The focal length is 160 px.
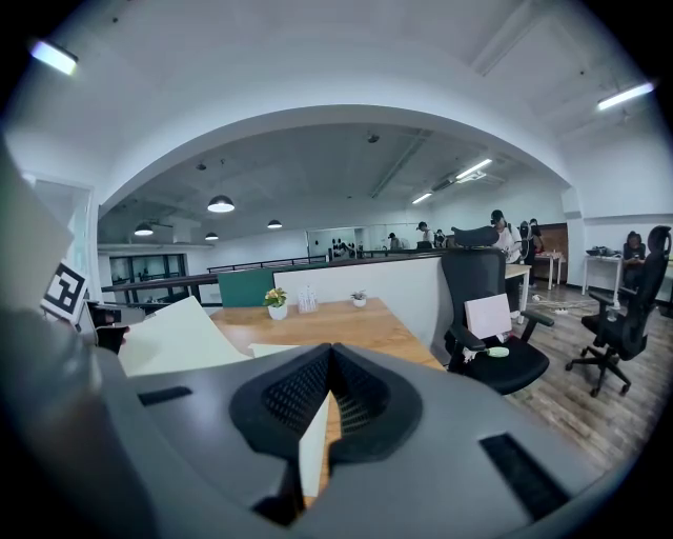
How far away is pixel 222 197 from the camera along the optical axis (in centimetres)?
237.4

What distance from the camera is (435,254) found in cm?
91.4

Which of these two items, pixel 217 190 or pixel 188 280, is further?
pixel 217 190

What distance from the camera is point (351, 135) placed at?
2694mm

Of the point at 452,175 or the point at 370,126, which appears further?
the point at 452,175

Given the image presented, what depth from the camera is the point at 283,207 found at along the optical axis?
207.87 inches

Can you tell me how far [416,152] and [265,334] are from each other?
4437 millimetres

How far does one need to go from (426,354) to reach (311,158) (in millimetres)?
4219

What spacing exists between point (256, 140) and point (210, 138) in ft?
7.011

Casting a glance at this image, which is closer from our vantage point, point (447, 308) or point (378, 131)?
point (447, 308)

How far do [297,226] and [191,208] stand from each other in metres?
3.856

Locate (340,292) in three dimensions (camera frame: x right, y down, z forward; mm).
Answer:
(35, 153, 898)

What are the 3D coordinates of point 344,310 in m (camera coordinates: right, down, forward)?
(0.051, 0.221, 0.768)

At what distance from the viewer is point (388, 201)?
5296 mm

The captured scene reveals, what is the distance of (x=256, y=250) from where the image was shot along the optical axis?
5.307 metres

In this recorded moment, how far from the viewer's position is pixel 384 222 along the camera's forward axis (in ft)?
17.528

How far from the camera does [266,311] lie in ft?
2.692

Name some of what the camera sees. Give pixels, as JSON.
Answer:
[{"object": "raised cover", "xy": [179, 331]}]
